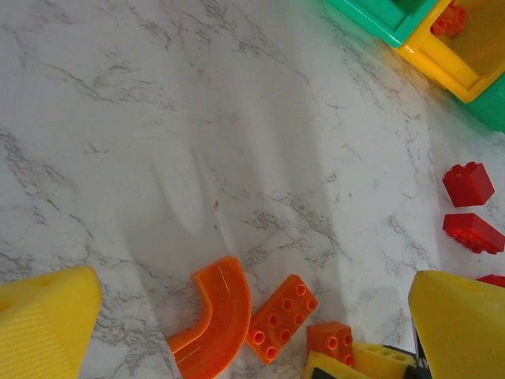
If the gripper drifted off the yellow lego at (381, 362) and ended up over the orange brick at (279, 317), which way did it drift, left or right?
Options: left | right
left
To stop the yellow lego at (381, 362) from being pushed sideways into the curved orange lego at (206, 347), which side of the yellow lego at (381, 362) should a stopper go on, right or left, as the camera sees it?
Options: left | right
left
